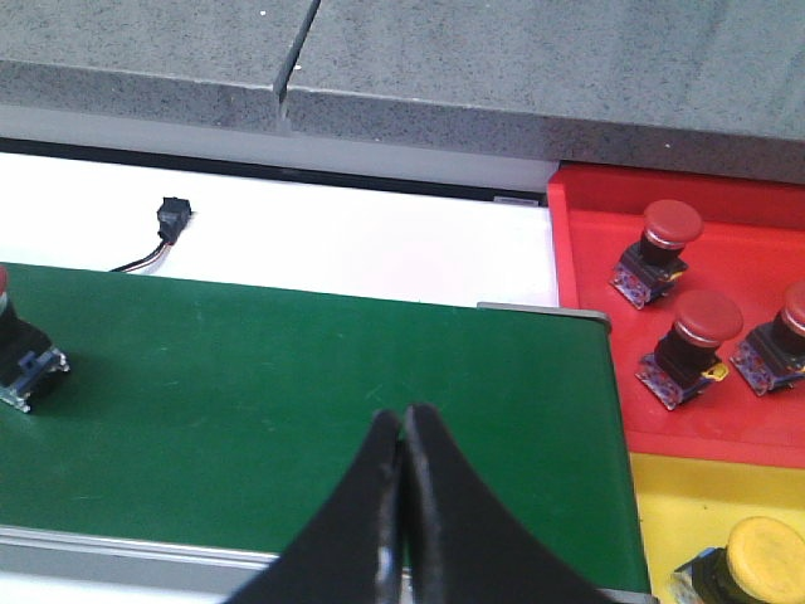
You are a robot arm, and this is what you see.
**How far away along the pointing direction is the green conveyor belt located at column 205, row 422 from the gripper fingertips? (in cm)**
16.6 cm

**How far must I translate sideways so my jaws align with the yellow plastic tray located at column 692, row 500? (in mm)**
166 mm to the right

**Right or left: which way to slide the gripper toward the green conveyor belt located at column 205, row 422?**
Left

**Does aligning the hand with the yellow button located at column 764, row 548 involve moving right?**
Yes

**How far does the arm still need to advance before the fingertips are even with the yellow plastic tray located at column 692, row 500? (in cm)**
19.9 cm

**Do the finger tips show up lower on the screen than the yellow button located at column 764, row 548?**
No

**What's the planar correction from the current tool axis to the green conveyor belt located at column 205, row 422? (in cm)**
10.0 cm to the left, 9.9 cm down

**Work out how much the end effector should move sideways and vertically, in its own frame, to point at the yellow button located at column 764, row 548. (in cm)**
15.6 cm to the right, 13.1 cm down

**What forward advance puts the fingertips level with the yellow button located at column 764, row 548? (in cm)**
11.8 cm

